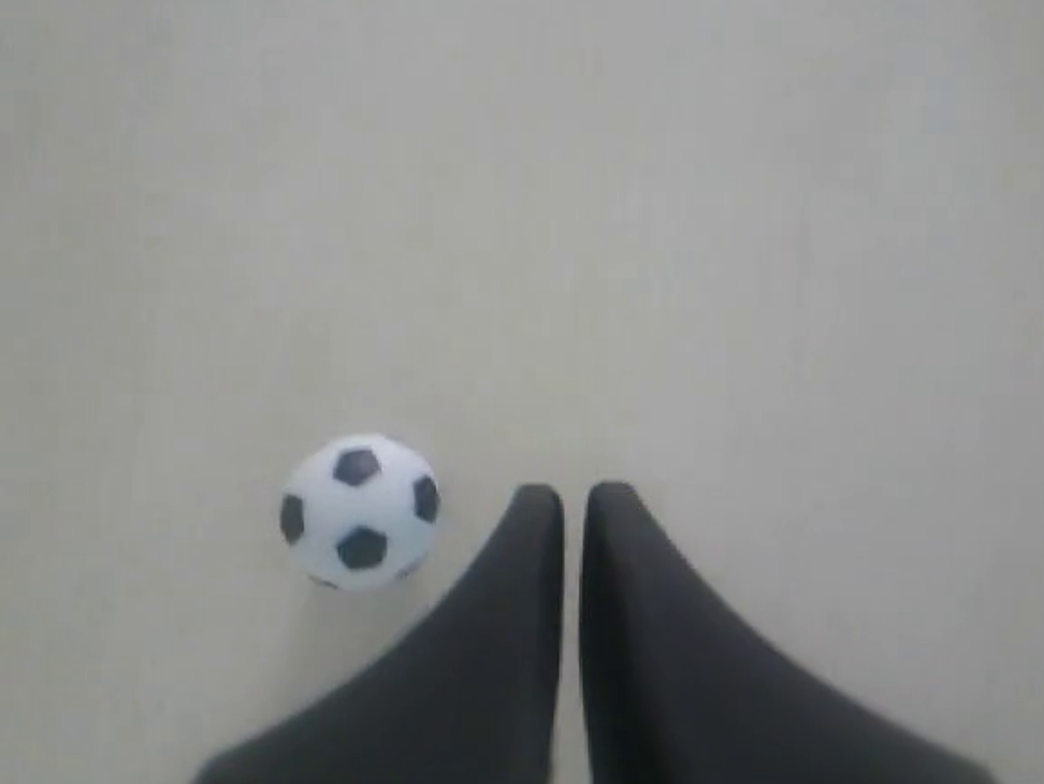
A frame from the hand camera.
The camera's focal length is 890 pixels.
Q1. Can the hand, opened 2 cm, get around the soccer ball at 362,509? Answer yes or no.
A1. no

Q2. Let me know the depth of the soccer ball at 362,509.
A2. 18.6 cm

